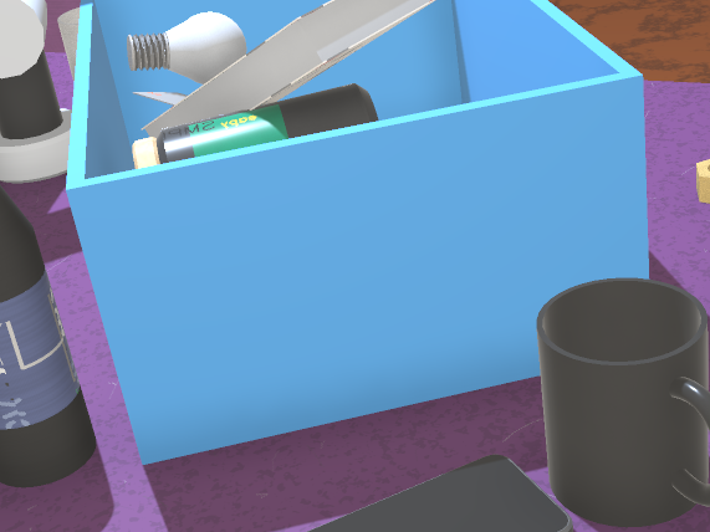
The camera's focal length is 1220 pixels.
<question>Which has the larger depth value, the spot at (542, 107) or the bulb at (190, 47)? Answer in a sentence.</question>
<answer>Between the spot at (542, 107) and the bulb at (190, 47), the object deeper in the scene is the bulb at (190, 47).</answer>
<question>How far is the spot at (312, 123) beyond the spot at (117, 239) as seen from the camera? Answer in a sentence.</question>
<answer>Along the optical axis, the spot at (312, 123) is offset behind the spot at (117, 239) by 4.3 inches.</answer>
<question>Is it the spot at (336, 78) or the spot at (576, 157) that's closer to the camera? Answer in a sentence.</question>
<answer>Between the spot at (336, 78) and the spot at (576, 157), the one closer to the camera is the spot at (576, 157).</answer>
<question>From where this photo was taken, how far away is the spot at (322, 281)? Answer in a sentence.</question>
<answer>From the lens, the spot at (322, 281) is about 25.6 inches away.</answer>
